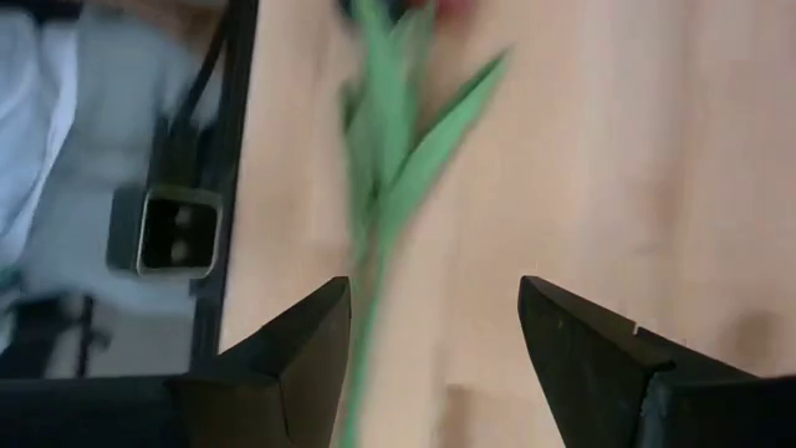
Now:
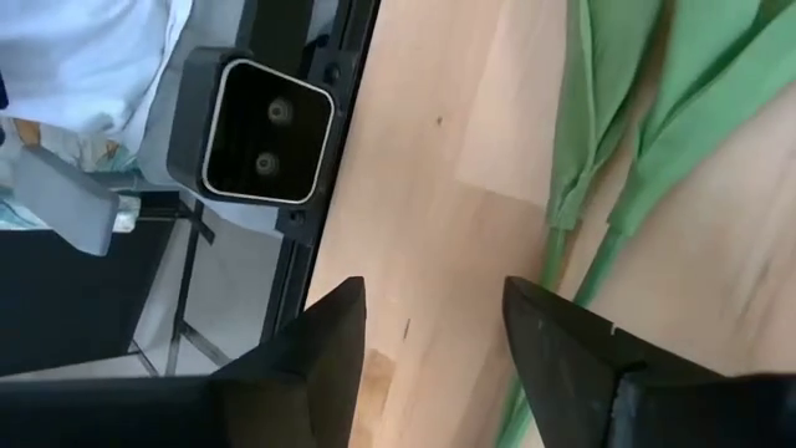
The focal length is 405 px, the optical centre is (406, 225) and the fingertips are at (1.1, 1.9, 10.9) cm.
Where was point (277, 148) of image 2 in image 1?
[185, 237]
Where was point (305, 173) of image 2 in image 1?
[206, 251]
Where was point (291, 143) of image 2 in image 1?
[194, 234]
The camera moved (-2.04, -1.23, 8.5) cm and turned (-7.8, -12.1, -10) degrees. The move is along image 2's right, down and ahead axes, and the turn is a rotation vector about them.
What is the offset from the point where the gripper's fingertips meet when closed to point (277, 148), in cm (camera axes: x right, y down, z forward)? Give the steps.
Same point in image 1: (185, 237)
Lens distortion: small, but there's too little parallax to triangulate reliably
Depth by eye ≈ 13.9 cm
Right of the camera = (x - centre x) × depth / focal length = (277 - 406) × 13.9 / 405 = -4.4 cm
Down from the camera = (y - centre y) × depth / focal length = (148 - 225) × 13.9 / 405 = -2.6 cm
From the fingertips = (right, down, depth) - fingertips = (-4.4, -2.6, 13.9) - (1.1, 1.9, 10.9) = (-5.5, -4.5, 3.0) cm
If I closed now, would that point be between the fingertips? no
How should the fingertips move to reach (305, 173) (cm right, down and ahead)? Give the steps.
Same point in image 1: (206, 251)
Lens distortion: small
With the camera's turn undone = (206, 251) rotated by (7.8, 12.1, 10) degrees = (306, 170)
Shift in y = 170 - 173 = -3 px, too small to triangulate
Depth by eye ≈ 14.9 cm
Right of the camera = (x - centre x) × depth / focal length = (305 - 406) × 14.9 / 405 = -3.7 cm
Down from the camera = (y - centre y) × depth / focal length = (173 - 225) × 14.9 / 405 = -1.9 cm
From the fingertips = (right, down, depth) - fingertips = (-3.7, -1.9, 14.9) - (1.1, 1.9, 10.9) = (-4.8, -3.8, 4.0) cm
If I closed now, would that point be between the fingertips? no
